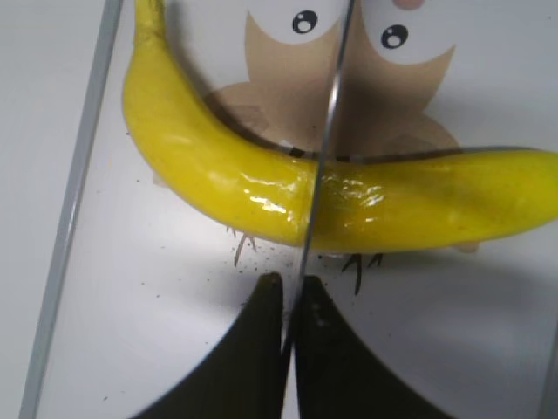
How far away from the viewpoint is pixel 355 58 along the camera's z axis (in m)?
0.167

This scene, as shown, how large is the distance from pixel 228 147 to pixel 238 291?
0.066 m

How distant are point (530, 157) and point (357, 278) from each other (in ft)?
0.243

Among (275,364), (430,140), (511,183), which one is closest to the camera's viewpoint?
(275,364)

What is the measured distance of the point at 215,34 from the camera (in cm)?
17.2

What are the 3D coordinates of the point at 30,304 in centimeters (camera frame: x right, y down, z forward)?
(-10.7, 4.6, 18.4)

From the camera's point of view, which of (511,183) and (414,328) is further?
(414,328)

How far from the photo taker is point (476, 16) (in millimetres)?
164

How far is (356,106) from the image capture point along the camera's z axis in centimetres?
16.7

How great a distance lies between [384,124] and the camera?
167mm

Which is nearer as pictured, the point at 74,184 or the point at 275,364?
the point at 275,364

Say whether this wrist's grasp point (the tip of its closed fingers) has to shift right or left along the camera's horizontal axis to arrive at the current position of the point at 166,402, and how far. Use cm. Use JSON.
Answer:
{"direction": "left", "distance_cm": 1.9}

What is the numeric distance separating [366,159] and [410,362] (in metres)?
0.081

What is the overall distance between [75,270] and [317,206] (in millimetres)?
113

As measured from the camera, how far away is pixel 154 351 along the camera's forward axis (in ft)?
0.588

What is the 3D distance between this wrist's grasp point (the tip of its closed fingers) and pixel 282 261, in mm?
53

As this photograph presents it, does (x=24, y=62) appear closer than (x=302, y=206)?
No

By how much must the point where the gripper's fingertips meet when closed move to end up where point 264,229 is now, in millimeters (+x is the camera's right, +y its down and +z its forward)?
(-8, -22, 19)

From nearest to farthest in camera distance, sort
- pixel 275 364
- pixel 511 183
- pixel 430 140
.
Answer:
1. pixel 275 364
2. pixel 511 183
3. pixel 430 140

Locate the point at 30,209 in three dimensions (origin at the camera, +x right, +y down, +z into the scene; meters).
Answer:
(-0.107, 0.006, 0.184)

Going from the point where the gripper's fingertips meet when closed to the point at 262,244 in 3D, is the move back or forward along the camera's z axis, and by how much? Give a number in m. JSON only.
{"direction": "forward", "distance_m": 0.053}

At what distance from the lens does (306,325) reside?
0.091 metres

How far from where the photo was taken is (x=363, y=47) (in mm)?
167

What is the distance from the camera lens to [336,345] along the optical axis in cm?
8.3

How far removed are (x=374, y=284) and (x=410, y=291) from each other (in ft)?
0.046

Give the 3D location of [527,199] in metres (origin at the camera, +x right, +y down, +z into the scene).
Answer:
(0.074, 0.001, 0.130)

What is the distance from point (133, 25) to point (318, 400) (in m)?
0.163
